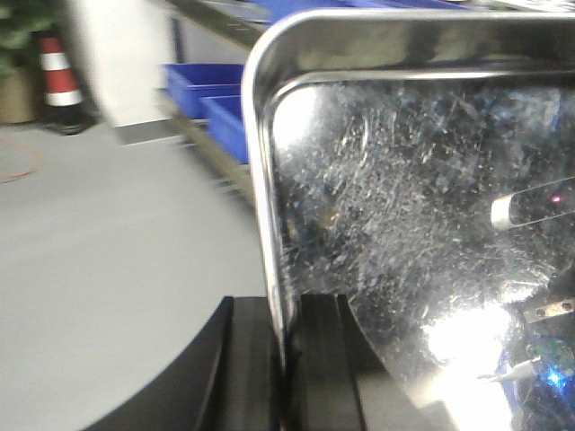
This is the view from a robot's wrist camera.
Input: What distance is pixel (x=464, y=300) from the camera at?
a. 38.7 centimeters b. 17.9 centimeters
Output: b. 17.9 centimeters
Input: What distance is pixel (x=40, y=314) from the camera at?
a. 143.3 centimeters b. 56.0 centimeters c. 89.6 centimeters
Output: a. 143.3 centimeters
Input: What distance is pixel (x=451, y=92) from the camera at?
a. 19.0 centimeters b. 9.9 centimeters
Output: a. 19.0 centimeters
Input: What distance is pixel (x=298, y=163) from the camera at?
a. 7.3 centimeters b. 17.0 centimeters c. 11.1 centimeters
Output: b. 17.0 centimeters
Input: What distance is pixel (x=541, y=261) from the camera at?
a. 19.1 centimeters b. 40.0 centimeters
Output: a. 19.1 centimeters
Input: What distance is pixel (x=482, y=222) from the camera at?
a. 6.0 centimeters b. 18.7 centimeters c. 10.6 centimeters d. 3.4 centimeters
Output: b. 18.7 centimeters
